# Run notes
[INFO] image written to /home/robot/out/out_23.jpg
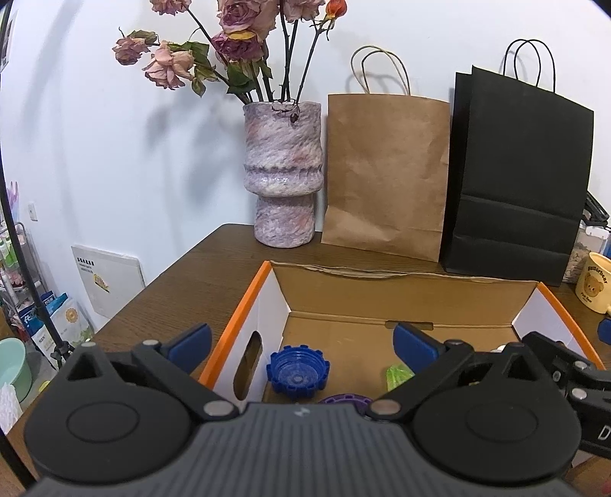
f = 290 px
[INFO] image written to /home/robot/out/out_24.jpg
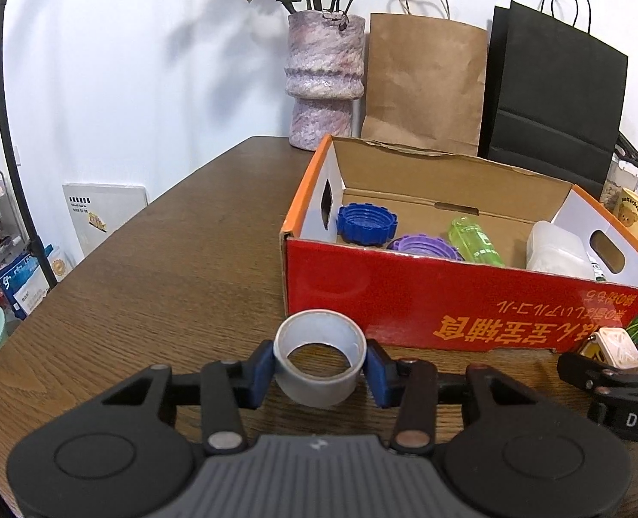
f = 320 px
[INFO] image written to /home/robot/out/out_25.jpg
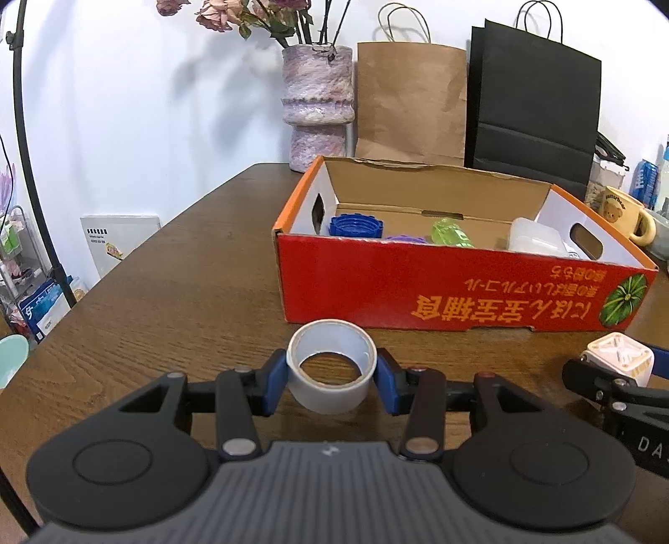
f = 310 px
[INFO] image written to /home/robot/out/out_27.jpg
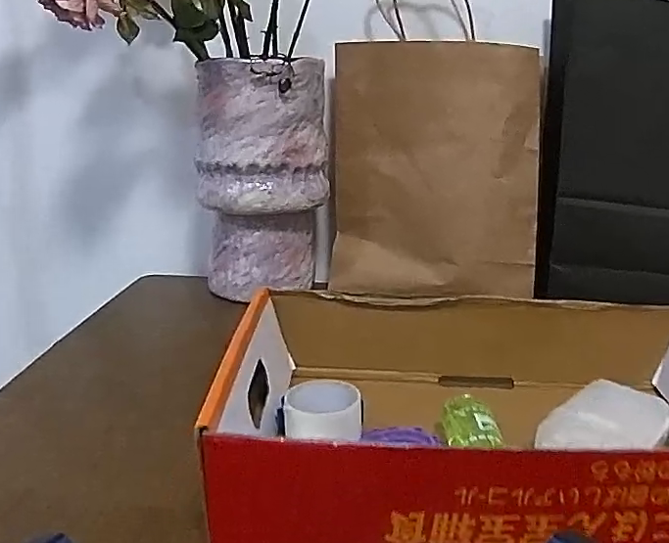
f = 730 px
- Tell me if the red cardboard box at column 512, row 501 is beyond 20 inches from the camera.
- No
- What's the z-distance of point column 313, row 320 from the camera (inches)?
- 21.6 inches
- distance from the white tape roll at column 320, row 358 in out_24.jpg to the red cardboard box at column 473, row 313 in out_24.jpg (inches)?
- 3.6 inches
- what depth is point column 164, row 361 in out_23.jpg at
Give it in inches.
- 3.1 inches
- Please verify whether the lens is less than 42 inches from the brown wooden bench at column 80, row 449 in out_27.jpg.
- Yes
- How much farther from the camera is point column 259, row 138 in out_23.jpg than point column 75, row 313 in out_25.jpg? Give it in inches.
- 7.2 inches
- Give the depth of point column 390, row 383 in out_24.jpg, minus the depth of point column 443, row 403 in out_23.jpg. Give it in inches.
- 1.8 inches
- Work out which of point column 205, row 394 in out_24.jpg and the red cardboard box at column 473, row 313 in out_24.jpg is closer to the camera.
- Point column 205, row 394 in out_24.jpg
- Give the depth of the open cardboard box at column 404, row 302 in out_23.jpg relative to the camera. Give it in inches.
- 11.9 inches
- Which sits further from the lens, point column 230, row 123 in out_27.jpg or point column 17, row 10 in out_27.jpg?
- Point column 17, row 10 in out_27.jpg
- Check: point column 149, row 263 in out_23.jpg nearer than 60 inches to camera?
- Yes
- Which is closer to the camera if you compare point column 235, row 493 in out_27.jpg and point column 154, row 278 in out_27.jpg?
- Point column 235, row 493 in out_27.jpg
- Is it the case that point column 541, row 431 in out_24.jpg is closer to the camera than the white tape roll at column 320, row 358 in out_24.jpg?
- Yes
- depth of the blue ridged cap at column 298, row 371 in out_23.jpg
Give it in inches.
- 9.1 inches
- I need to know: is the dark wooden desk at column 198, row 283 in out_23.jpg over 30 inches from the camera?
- No
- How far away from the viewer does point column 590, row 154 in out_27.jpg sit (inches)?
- 25.7 inches
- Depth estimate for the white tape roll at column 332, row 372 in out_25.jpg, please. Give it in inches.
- 7.4 inches
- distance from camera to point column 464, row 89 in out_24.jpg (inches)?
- 17.6 inches
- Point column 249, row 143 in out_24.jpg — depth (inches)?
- 22.3 inches
